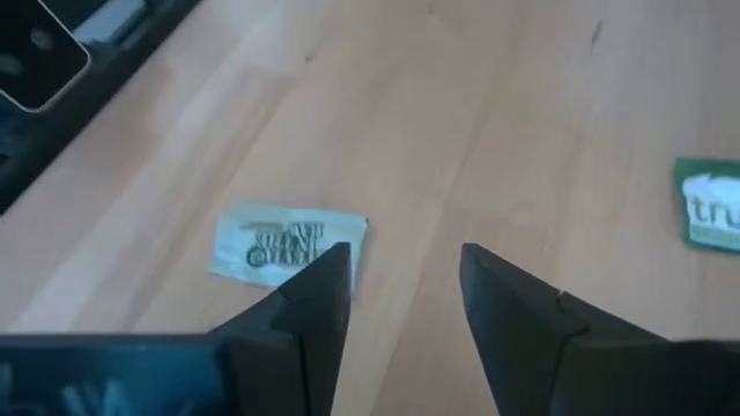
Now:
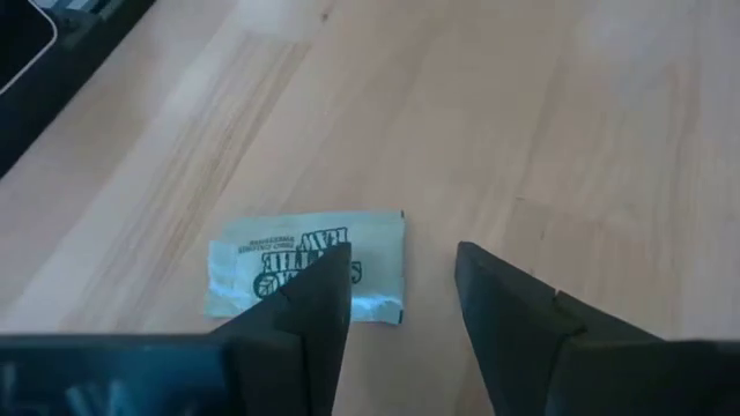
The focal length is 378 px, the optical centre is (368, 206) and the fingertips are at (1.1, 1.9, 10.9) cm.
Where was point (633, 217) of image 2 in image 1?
[532, 213]
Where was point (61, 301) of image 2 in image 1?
[77, 296]
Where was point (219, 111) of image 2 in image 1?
[221, 128]
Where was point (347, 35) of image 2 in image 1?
[326, 73]
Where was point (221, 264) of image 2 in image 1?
[225, 235]
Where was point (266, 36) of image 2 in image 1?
[261, 71]
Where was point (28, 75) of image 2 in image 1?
[66, 95]
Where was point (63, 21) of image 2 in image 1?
[93, 50]
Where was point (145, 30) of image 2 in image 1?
[160, 60]
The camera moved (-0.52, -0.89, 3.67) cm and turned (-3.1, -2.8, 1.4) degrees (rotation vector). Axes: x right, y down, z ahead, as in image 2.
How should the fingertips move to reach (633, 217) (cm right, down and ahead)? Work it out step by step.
Same point in image 1: (532, 213)
Lens distortion: small
With the camera's turn undone = (532, 213) rotated by (3.1, 2.8, -1.4) degrees = (554, 188)
Shift in x = 554 - 633 = -79 px
Pixels from centre = 554 - 368 = 186 px
Depth = (focal length · move right - pixels from centre · move ahead) / shift = (378 · (-0.52) - 186 · 3.67) / (-79) = (-196.56 - 682.62) / (-79) = -879.18 / (-79) = 11.1 cm
Right of the camera = (x - centre x) · depth / focal length = (633 - 368) · 11.1 / 378 = 7.8 cm
Down from the camera = (y - centre y) · depth / focal length = (217 - 206) · 11.1 / 378 = 0.3 cm
Offset = (right, down, depth) - fingertips = (7.8, 0.3, 11.1) - (1.1, 1.9, 10.9) = (6.7, -1.6, 0.2) cm
Is that point where the fingertips would close? no
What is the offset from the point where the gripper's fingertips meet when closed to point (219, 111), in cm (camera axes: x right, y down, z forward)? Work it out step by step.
Same point in image 1: (221, 128)
Lens distortion: small
With the camera's turn undone = (221, 128) rotated by (3.1, 2.8, -1.4) degrees = (238, 111)
Shift in x = 238 - 219 = 19 px
Pixels from centre = 238 - 368 = -130 px
Depth = (focal length · move right - pixels from centre · move ahead) / shift = (378 · (-0.52) - (-130) · 3.67) / 19 = (-196.56 - (-477.1)) / 19 = 280.54 / 19 = 14.8 cm
Right of the camera = (x - centre x) · depth / focal length = (219 - 368) · 14.8 / 378 = -5.8 cm
Down from the camera = (y - centre y) · depth / focal length = (111 - 206) · 14.8 / 378 = -3.7 cm
Offset = (right, down, depth) - fingertips = (-5.8, -3.7, 14.8) - (1.1, 1.9, 10.9) = (-6.9, -5.6, 3.9) cm
Is that point where the fingertips would close? no
